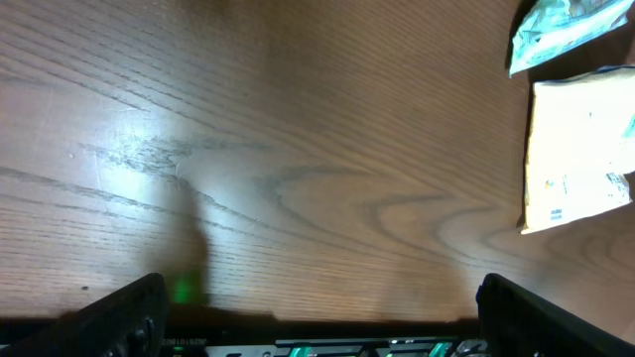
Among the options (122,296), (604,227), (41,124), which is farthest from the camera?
(604,227)

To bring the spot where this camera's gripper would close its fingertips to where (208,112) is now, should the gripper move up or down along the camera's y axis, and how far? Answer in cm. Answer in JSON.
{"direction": "up", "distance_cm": 8.2}

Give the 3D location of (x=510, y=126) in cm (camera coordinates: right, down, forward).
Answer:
(20.5, -5.7, 34.4)

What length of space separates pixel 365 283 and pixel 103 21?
0.347m

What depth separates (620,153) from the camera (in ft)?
1.354

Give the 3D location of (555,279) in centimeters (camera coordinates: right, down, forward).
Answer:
(41.0, 17.4, 55.5)

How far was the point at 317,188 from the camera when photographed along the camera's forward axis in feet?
0.980

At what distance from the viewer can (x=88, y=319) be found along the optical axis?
0.068 metres

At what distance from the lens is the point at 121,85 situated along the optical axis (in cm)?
20.8

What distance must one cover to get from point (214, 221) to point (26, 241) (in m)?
0.132

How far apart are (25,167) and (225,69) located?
14.7cm

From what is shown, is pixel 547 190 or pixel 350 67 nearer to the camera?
pixel 350 67

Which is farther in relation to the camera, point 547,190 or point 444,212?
point 547,190

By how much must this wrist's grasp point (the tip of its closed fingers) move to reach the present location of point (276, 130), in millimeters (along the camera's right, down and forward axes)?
(-34, -73, 163)

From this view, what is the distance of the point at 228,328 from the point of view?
1.133ft

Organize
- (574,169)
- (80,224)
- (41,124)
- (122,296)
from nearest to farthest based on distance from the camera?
(122,296), (41,124), (80,224), (574,169)

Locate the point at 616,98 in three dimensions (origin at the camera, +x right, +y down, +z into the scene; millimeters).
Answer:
(333, -90, 357)

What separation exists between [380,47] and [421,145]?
10.7cm

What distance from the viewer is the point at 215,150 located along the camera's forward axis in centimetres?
24.9

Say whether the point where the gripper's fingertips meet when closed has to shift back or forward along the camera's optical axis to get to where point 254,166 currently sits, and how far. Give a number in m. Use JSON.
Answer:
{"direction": "forward", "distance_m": 0.171}

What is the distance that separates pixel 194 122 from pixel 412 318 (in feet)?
1.309

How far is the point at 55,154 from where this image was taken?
0.214 meters

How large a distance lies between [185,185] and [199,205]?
0.073ft

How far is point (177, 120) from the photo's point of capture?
22.9 cm

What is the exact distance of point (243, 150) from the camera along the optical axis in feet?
0.842

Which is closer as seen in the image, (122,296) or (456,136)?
(122,296)

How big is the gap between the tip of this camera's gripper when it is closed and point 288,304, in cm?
28.7
